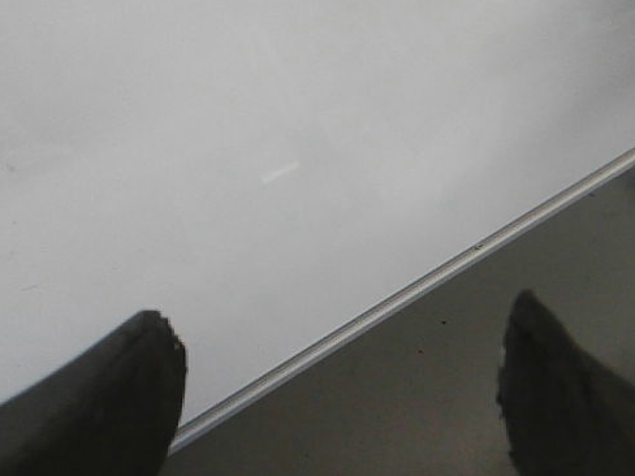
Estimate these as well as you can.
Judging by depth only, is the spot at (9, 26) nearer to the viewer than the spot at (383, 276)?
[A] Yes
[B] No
[A] Yes

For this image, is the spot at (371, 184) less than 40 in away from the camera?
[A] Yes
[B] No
[A] Yes

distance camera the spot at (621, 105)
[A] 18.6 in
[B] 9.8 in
[A] 18.6 in

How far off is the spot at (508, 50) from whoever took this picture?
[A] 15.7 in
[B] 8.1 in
[A] 15.7 in

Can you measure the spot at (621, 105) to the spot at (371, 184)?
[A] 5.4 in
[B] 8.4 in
[B] 8.4 in

